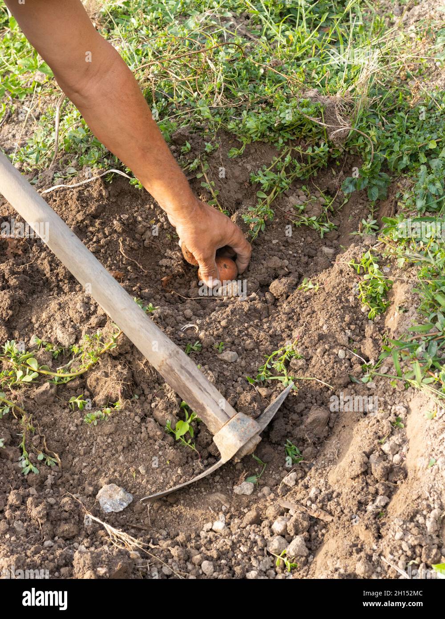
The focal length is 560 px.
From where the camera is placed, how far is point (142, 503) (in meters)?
2.36

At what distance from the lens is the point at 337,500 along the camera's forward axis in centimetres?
228

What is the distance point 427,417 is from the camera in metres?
2.30

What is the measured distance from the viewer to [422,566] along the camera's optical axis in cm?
200

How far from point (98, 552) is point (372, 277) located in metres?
1.74

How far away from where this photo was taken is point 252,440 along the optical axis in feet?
7.75

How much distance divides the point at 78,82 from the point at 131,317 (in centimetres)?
105

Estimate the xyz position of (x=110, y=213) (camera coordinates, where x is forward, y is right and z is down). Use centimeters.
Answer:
(329, -66, -56)

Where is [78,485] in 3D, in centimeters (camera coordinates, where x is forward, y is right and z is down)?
(242, -62, 76)

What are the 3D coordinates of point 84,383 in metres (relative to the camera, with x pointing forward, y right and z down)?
(2.68, -0.66, 0.35)

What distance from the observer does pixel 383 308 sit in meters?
2.75

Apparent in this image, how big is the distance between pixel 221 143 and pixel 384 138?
0.94 m

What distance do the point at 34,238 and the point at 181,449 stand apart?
1512 mm

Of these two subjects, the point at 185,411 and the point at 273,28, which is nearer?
the point at 185,411

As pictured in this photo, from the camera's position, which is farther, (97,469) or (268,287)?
(268,287)

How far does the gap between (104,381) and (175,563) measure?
862mm

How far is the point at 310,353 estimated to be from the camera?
8.85 ft

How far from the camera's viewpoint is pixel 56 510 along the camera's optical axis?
230 centimetres

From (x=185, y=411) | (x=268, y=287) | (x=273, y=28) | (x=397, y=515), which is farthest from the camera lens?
(x=273, y=28)

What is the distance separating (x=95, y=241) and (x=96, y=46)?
1043mm

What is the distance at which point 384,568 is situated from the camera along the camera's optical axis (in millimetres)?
2051

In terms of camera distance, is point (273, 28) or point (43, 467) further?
point (273, 28)

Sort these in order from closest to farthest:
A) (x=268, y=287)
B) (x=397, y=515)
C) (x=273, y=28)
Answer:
(x=397, y=515) → (x=268, y=287) → (x=273, y=28)
